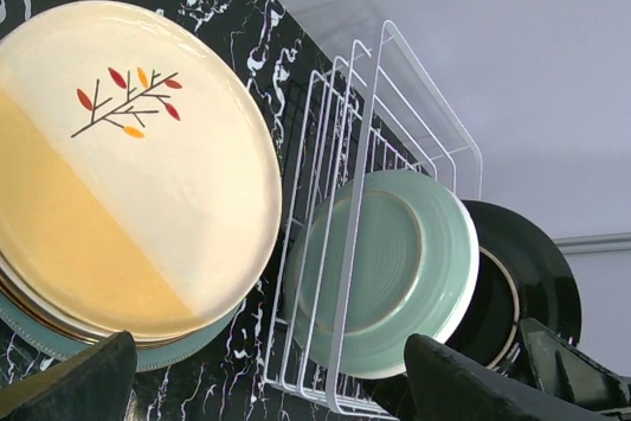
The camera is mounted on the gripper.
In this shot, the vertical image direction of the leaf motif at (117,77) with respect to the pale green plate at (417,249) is up.
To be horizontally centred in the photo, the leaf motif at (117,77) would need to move right.
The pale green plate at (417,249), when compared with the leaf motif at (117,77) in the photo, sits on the right.
